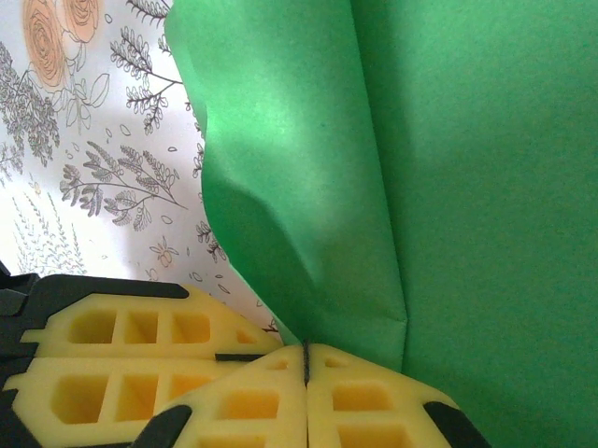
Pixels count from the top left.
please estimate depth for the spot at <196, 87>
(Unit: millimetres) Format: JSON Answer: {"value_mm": 101}
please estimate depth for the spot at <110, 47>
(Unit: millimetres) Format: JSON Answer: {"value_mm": 126}
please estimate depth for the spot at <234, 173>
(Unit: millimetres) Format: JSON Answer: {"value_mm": 89}
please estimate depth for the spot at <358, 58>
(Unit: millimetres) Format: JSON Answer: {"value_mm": 69}
